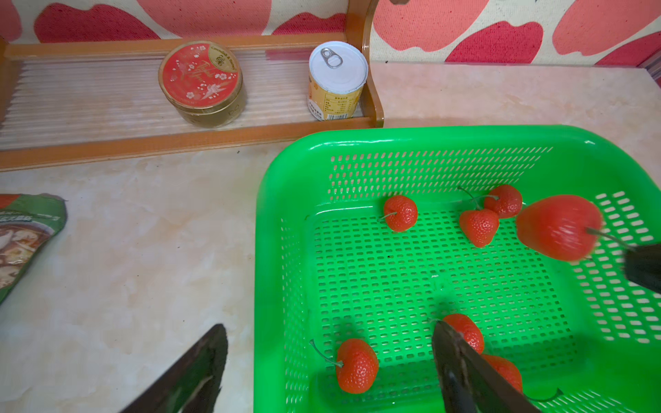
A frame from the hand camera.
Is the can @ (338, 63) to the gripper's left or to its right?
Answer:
Right
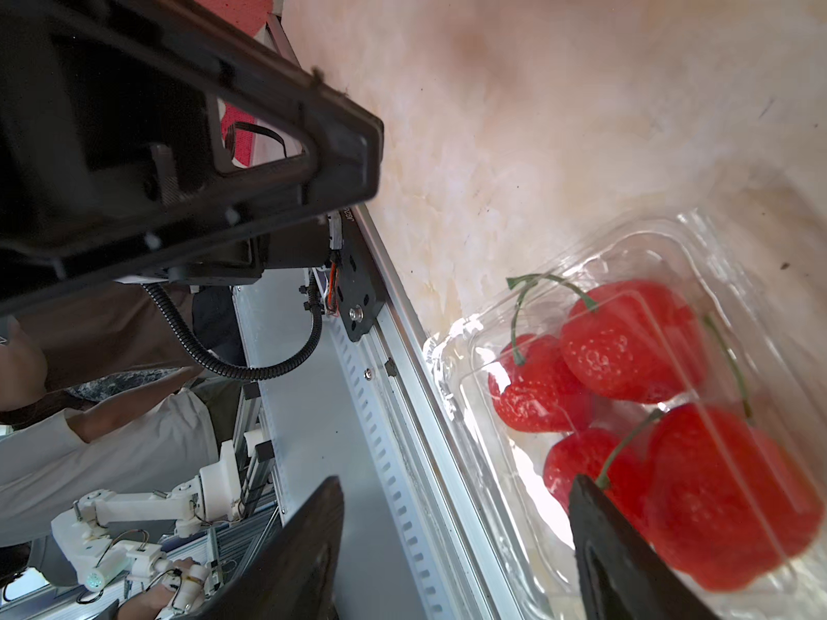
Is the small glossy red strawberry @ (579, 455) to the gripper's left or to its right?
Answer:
Right
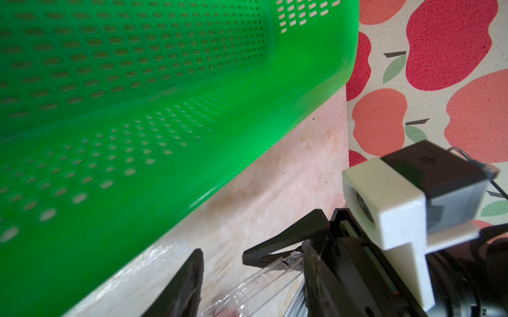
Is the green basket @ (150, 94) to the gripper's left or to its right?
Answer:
Left
